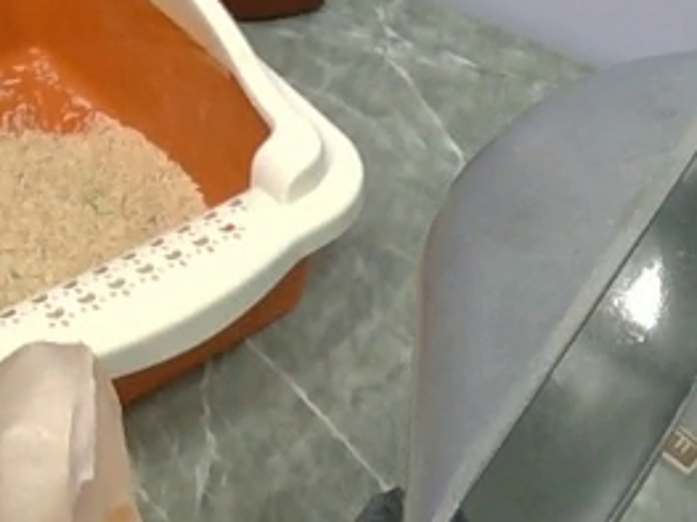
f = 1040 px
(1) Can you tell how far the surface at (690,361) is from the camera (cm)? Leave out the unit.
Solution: 20.5
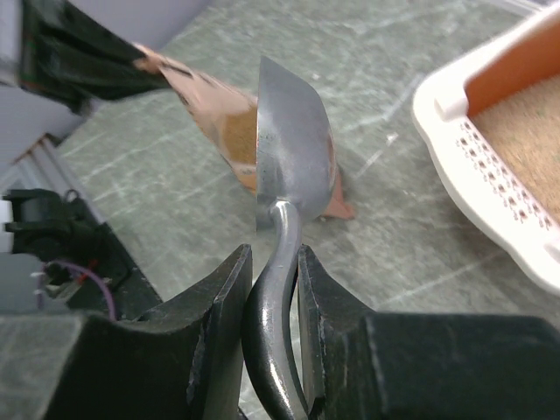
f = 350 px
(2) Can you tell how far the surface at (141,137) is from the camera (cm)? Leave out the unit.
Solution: 64.3
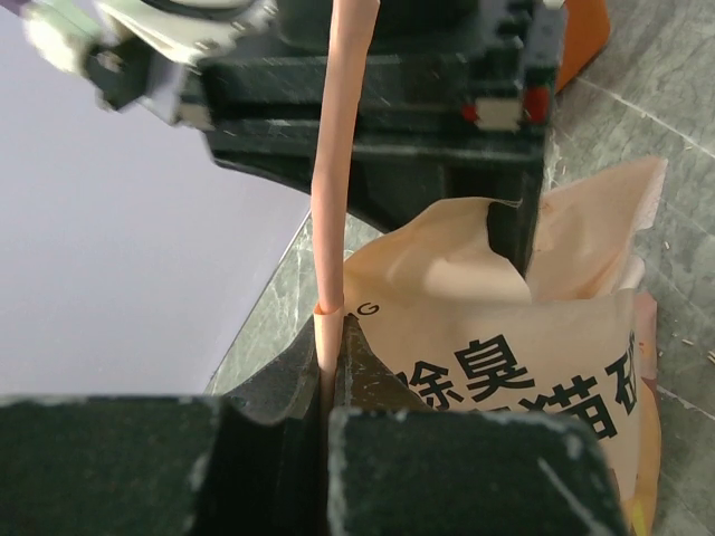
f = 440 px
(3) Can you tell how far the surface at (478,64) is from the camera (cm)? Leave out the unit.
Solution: 9.5
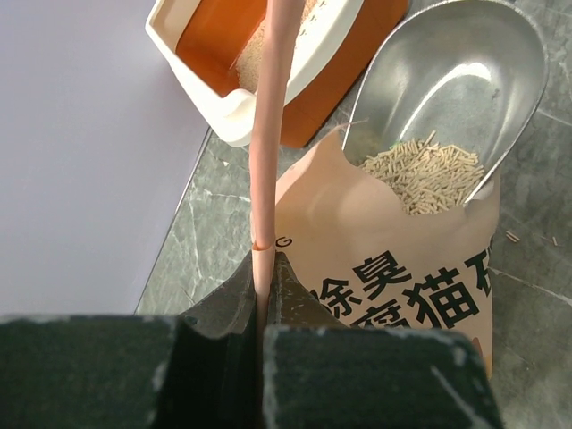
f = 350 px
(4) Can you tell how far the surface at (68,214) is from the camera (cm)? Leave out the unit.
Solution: 59.5
